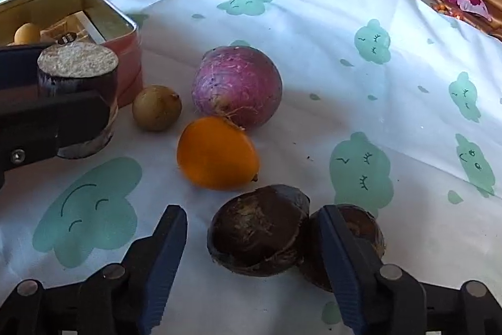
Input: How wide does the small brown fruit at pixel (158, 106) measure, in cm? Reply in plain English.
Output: Just about 2.9 cm.
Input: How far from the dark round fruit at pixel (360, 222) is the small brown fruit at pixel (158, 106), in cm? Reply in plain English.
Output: The distance is about 11.9 cm.
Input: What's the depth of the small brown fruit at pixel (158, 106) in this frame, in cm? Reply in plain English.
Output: The depth is 16.3 cm.
